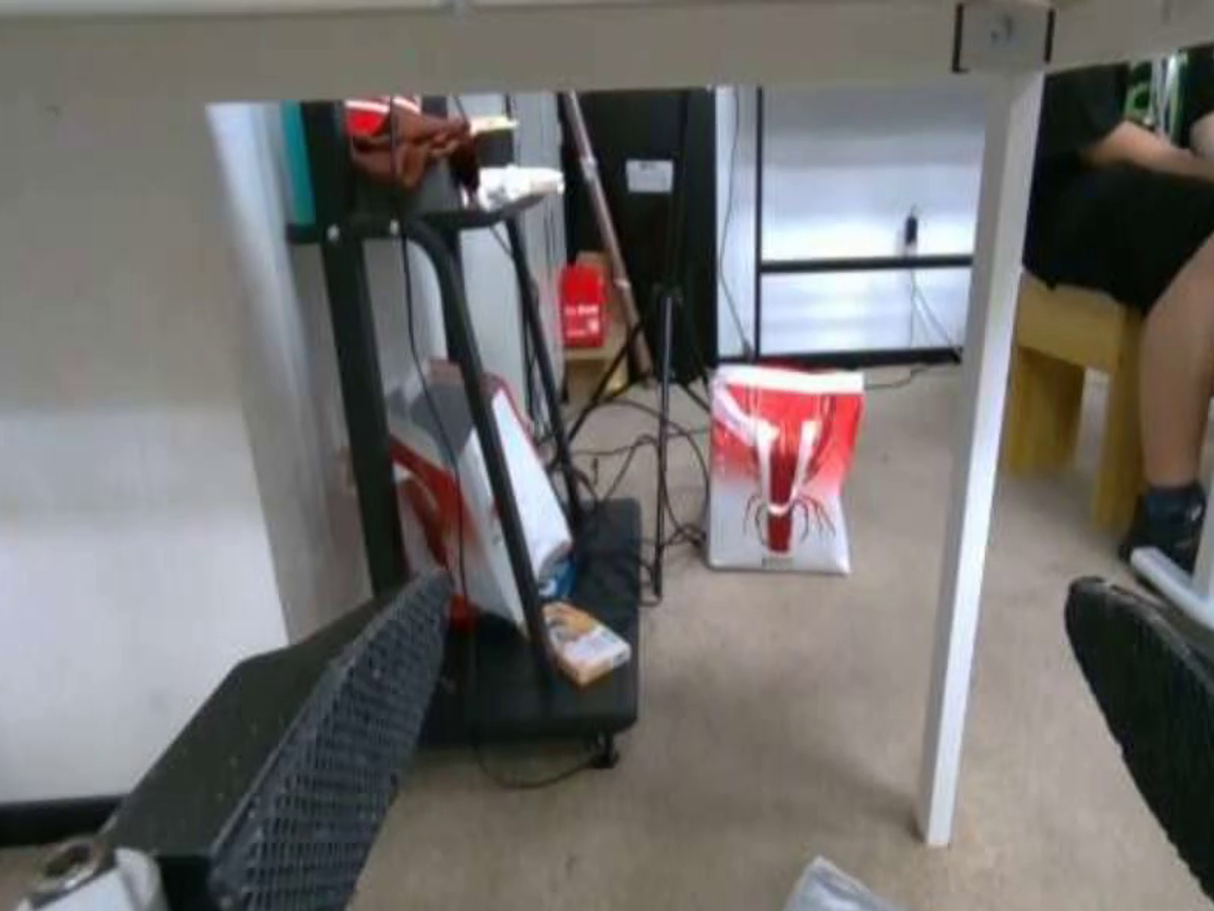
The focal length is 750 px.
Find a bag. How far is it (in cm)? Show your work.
Pixel: (782, 423)
Opposite edges: (712, 465), (846, 472)
Size in the image = √((846 - 712)² + (472 - 465)²) = 134 px
Real size ≈ 27.5 cm
Depth = focal length × real size / size in the image = 750 × 27.5 / 134 = 153.9 cm
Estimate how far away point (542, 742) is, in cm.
115.0
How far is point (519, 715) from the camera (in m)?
1.077
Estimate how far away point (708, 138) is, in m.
2.683
